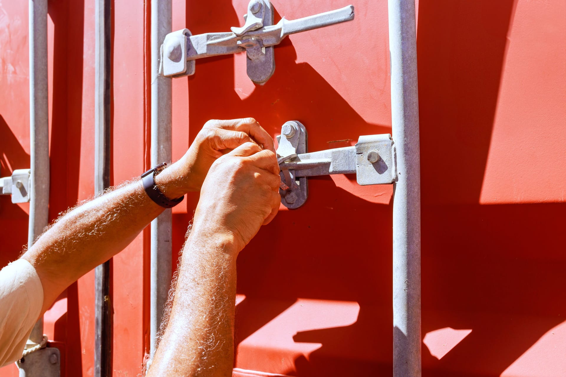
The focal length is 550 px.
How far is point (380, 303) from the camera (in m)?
0.741
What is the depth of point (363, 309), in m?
0.750
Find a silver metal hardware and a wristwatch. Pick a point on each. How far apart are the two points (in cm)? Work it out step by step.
Silver metal hardware: at (331, 162), depth ≈ 73.2 cm
Wristwatch: at (155, 189), depth ≈ 84.9 cm
Gap in the image plane ≈ 26.4 cm
Depth gap = 84.9 - 73.2 = 11.7 cm
Distance = sqrt(gap in the image plane^2 + depth gap^2) = sqrt(26.4^2 + 11.7^2) = 28.9 cm
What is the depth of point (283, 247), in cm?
81.6
